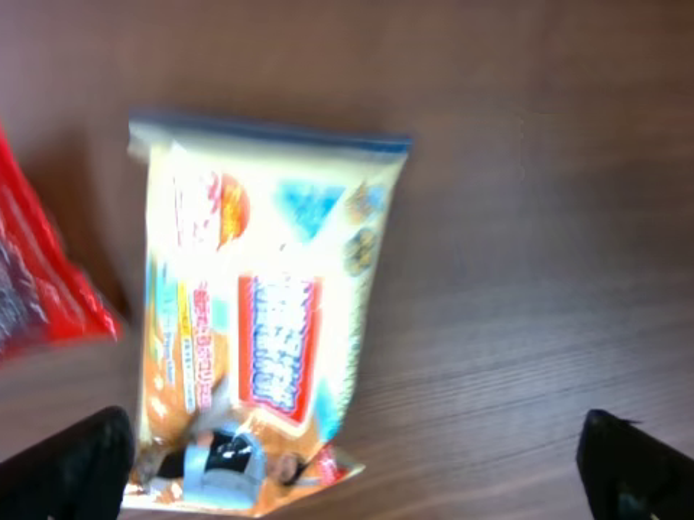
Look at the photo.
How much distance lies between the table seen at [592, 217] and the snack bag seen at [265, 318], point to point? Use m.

It comes to 0.226 m.

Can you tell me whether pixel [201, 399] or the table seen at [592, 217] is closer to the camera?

Pixel [201, 399].

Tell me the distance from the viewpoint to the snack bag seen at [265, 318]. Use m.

It's roughly 0.229 m from the lens.

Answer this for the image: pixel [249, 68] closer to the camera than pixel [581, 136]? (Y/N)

Y.

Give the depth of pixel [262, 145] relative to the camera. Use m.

Estimated at 0.235 m.

